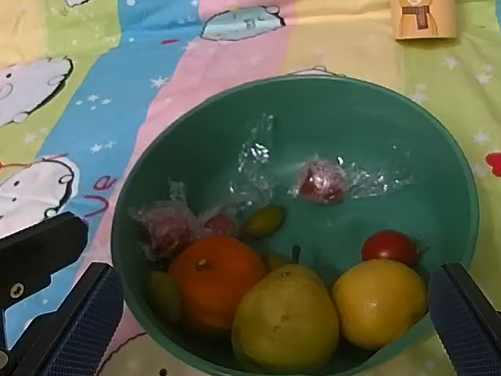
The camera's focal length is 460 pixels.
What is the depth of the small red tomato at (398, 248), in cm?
29.3
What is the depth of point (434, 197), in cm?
27.9
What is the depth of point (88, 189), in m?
0.38
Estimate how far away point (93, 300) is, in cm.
9.9
